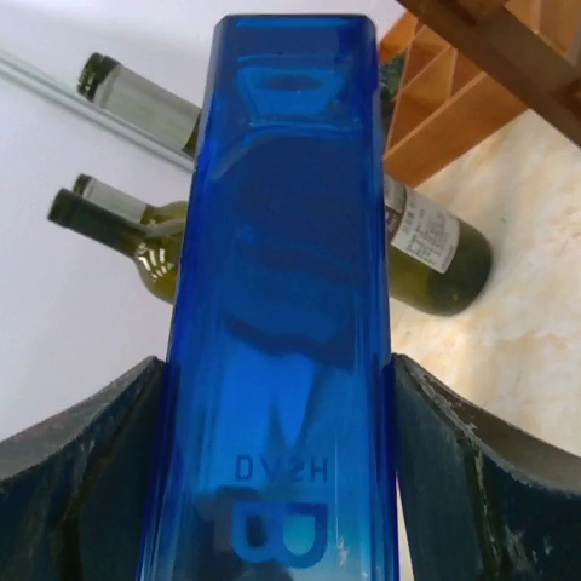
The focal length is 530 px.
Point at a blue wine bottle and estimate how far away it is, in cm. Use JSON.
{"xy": [271, 507], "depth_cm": 11.5}
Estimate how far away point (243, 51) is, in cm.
18.3
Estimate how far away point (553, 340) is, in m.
0.30
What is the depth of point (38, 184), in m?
0.86
